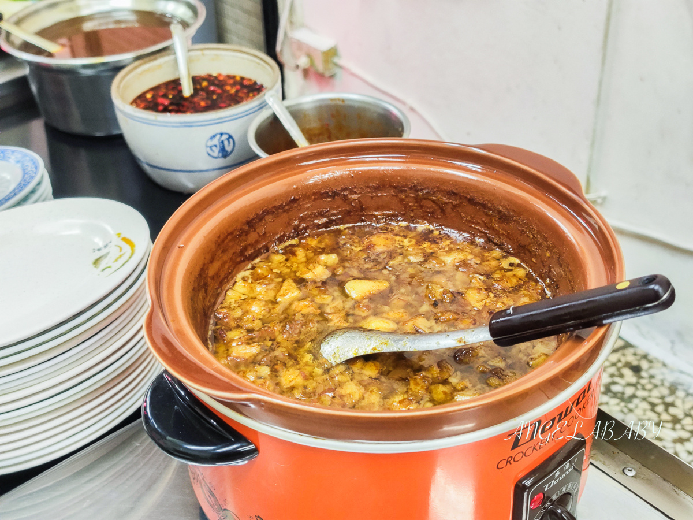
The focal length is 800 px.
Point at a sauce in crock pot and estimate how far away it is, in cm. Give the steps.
Position in the image: (373, 299)
Opposite edges: (212, 321), (545, 296)
Size in pixels = √((545 − 212)² + (321 − 296)²) = 334 px
Physical size ≈ 25.1 cm
Distance = focal length × physical size / size in pixels = 800 × 25.1 / 334 = 60.1 cm
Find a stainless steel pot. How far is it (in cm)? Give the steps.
Position in the image: (328, 121)
Opposite edges: (248, 131), (403, 113)
Size in pixels = √((403 − 248)² + (131 − 113)²) = 156 px
Physical size ≈ 16.1 cm
Distance = focal length × physical size / size in pixels = 800 × 16.1 / 156 = 82.6 cm
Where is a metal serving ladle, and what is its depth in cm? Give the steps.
Position in the image: (517, 322)
Opposite edges: (323, 355), (672, 294)
Size in pixels = √((672 − 323)² + (355 − 294)²) = 354 px
Physical size ≈ 20.2 cm
Distance = focal length × physical size / size in pixels = 800 × 20.2 / 354 = 45.6 cm
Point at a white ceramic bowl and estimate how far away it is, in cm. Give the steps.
Position in the image: (191, 133)
Opposite edges: (134, 155), (274, 62)
Size in pixels = √((274 − 134)² + (155 − 62)²) = 168 px
Physical size ≈ 17.3 cm
Distance = focal length × physical size / size in pixels = 800 × 17.3 / 168 = 82.4 cm
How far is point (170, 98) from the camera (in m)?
0.88
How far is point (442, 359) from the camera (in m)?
0.56
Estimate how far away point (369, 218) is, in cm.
67.6
